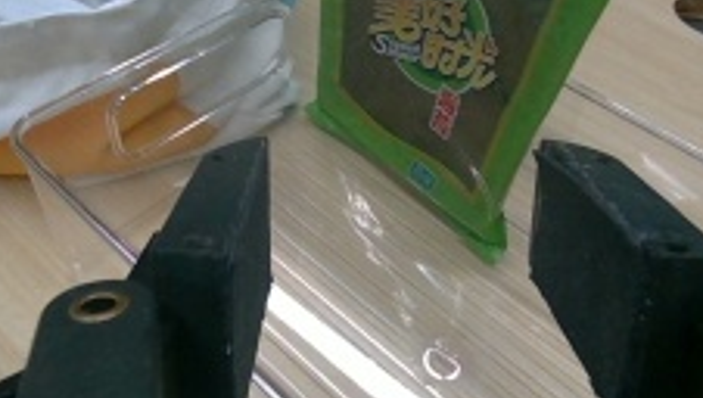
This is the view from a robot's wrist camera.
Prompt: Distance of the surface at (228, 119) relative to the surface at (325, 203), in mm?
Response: 58 mm

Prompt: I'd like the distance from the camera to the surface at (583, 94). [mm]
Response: 358 mm

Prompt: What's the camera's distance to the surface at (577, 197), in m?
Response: 0.086 m

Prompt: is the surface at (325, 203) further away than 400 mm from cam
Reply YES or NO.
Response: NO

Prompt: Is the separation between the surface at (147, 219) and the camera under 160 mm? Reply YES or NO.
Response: NO

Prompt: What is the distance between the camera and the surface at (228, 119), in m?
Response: 0.301 m

